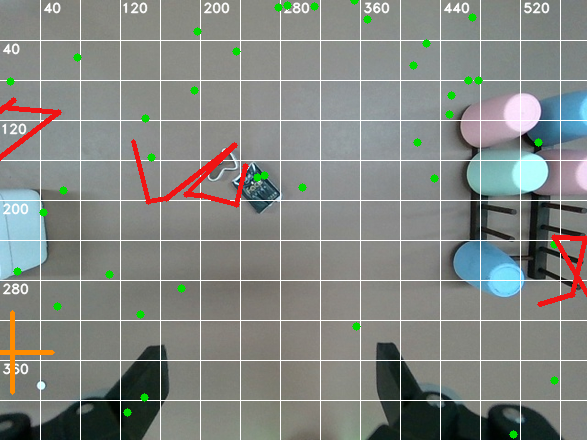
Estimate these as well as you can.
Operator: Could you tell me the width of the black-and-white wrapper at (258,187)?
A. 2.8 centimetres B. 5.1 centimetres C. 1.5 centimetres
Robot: B.
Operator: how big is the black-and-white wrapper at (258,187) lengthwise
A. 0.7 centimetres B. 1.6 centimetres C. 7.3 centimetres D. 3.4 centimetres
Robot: C.
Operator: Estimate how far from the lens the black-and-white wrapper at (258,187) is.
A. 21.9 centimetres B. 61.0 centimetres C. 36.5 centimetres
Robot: B.
